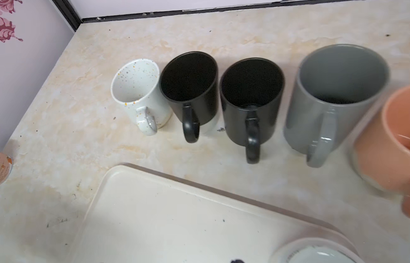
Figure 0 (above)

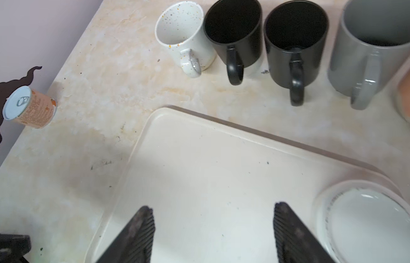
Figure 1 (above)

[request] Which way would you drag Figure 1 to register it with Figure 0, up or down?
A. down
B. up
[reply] A
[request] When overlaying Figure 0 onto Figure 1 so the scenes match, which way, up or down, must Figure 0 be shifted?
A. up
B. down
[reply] A
